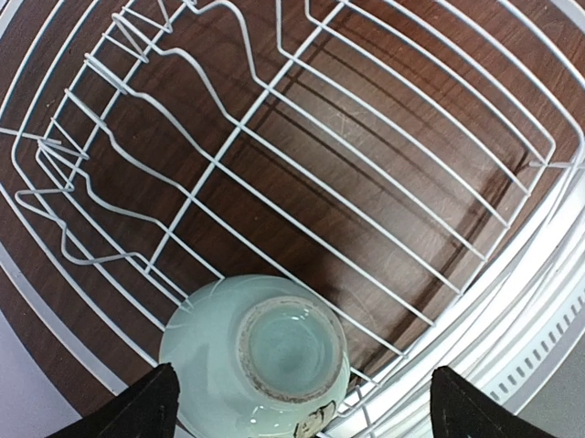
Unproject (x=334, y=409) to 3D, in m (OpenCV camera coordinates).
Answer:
(0.018, 0.096, 0.143)

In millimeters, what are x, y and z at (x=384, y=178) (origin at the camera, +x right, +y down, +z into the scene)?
(60, -36, 212)

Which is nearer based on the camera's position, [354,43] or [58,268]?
[354,43]

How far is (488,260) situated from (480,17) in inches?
8.11

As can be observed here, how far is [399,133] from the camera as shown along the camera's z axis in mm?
208

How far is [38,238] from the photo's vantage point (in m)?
0.25

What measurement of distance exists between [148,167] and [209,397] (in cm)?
18.5

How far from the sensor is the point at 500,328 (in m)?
0.21

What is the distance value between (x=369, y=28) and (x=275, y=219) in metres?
0.17

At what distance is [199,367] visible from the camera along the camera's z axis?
0.13 meters

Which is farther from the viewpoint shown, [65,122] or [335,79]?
[65,122]

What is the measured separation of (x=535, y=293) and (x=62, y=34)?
540 millimetres

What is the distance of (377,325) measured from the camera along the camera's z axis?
0.22m

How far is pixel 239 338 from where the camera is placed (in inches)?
4.90

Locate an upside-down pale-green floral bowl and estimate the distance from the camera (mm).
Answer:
(257, 360), 124 mm

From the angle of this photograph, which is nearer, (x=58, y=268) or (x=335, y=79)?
(x=335, y=79)

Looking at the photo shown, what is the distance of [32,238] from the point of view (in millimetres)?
250

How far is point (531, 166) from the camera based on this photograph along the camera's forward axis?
199 millimetres
